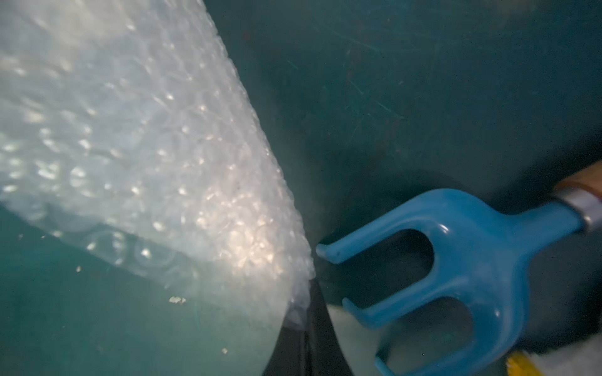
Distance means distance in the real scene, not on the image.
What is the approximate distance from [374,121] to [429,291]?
8.7 cm

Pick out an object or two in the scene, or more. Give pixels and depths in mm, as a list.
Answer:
- blue garden fork (456,277): 100 mm

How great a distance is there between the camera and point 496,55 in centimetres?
11.3

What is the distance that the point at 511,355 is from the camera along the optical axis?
106 millimetres

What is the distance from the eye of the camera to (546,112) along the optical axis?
4.32 inches

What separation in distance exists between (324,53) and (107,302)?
0.207 m

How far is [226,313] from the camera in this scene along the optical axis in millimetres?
133

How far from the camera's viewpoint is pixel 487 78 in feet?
0.372

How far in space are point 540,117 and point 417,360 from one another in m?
0.139

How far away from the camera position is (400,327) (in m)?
0.119

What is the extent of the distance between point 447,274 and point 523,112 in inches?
3.56

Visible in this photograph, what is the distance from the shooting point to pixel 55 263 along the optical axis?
14.6cm

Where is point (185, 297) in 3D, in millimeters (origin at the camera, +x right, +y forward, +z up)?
(-73, 136, -68)

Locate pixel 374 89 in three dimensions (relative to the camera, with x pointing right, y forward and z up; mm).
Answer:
(43, 121, 50)

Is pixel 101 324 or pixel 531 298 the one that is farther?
pixel 101 324

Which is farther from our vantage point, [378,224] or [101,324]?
[101,324]

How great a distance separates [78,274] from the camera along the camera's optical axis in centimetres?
14.4

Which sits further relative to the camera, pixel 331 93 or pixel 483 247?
pixel 331 93
